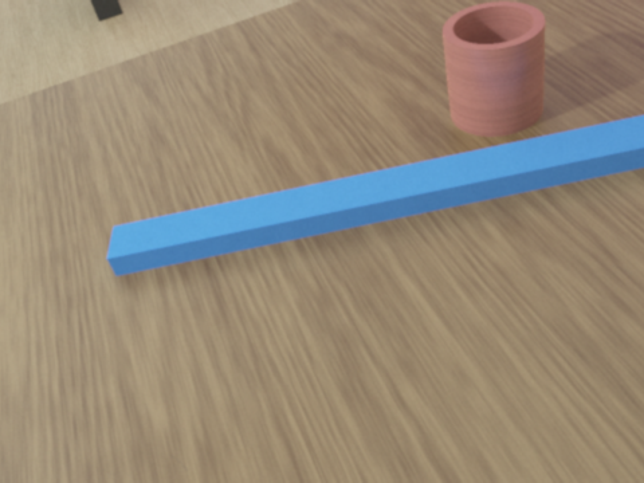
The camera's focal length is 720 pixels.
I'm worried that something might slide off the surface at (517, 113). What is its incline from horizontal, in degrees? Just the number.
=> 89
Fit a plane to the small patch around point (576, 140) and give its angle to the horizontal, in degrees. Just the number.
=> 0
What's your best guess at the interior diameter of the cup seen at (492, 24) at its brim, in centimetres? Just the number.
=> 4
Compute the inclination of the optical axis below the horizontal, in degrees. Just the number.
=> 41
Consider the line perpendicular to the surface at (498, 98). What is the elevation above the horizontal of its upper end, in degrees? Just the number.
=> 1
